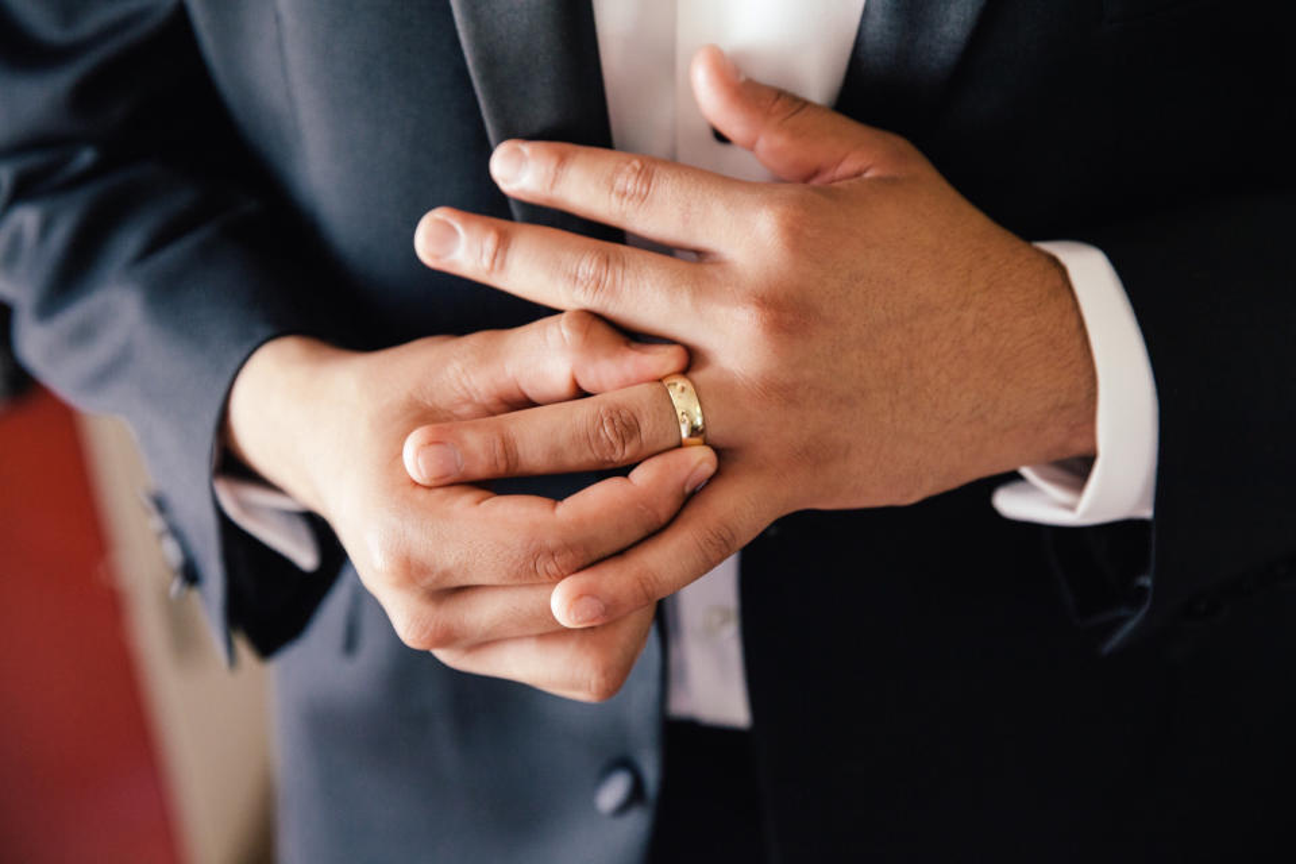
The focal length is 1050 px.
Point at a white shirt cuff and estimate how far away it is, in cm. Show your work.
Position in the image: (1114, 416)
Endpoints: (1087, 524), (1106, 257)
Span in the image = √((1106 - 1087)² + (524 - 257)²) = 268 px
True span ≈ 8.0 cm
Depth = focal length × true span / span in the image = 1050 × 8.0 / 268 = 31.3 cm
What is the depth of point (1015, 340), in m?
0.306
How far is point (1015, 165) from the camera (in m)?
0.322
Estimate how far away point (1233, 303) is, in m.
0.314
